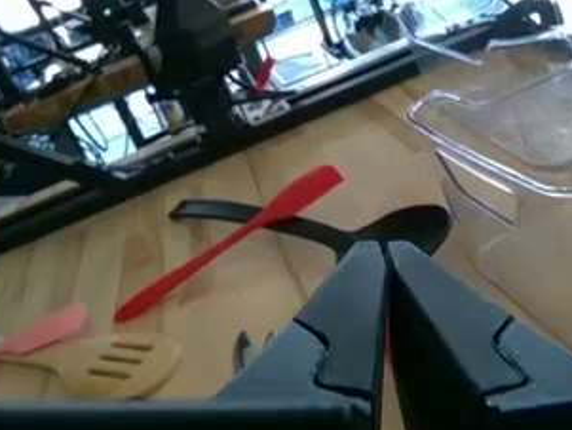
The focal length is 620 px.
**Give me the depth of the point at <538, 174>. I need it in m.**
Looks like 0.44 metres.

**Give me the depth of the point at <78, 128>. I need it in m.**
Looks like 1.77 metres.

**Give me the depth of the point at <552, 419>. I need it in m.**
Looks like 0.05 metres.

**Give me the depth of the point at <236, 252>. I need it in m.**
Looks like 0.52 metres.

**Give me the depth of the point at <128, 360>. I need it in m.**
Looks like 0.43 metres.

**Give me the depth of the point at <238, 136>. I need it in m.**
Looks like 0.73 metres.

